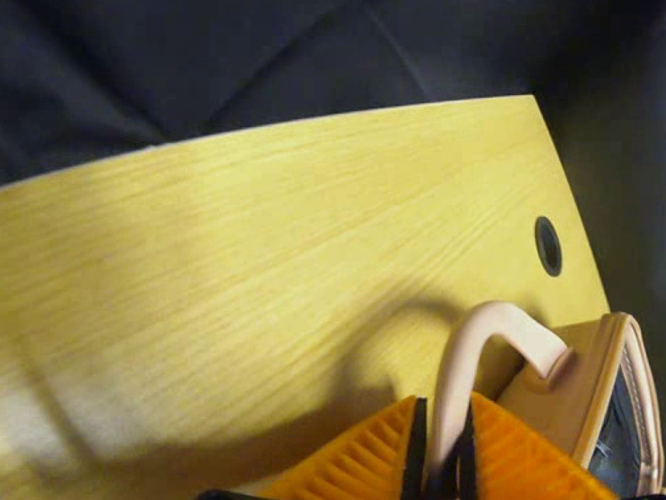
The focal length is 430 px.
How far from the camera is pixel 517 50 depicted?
385 millimetres

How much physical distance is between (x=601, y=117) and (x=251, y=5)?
1.413 feet

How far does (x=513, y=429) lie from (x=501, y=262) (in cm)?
15.2

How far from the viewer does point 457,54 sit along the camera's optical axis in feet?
1.402

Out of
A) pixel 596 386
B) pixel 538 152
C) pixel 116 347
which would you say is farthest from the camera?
pixel 538 152

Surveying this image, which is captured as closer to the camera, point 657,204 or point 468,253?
point 468,253

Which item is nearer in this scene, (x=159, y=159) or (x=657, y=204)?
(x=159, y=159)

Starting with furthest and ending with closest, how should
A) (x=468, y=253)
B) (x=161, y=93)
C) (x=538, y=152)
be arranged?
(x=161, y=93)
(x=538, y=152)
(x=468, y=253)

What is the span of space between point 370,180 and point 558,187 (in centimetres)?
28.3

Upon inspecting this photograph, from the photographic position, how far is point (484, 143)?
0.850 ft

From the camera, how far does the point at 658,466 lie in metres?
0.233

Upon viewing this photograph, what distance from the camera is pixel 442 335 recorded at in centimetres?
18.2

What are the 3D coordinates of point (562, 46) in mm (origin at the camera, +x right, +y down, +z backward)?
(228, -247, -350)

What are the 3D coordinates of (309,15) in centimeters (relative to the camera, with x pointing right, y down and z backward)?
(-5.0, -32.1, -45.1)

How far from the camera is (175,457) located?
0.094 m

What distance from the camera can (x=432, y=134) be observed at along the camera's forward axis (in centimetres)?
21.3

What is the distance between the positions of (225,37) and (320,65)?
0.142 metres

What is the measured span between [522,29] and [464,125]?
0.818 feet

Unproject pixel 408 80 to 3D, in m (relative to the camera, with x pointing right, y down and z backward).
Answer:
(0.085, -0.240, -0.483)

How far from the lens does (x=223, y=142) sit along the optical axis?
12.4 cm

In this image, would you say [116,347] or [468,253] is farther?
[468,253]

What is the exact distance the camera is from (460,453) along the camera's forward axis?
10.1cm

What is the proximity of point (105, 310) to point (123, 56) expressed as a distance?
0.568 meters
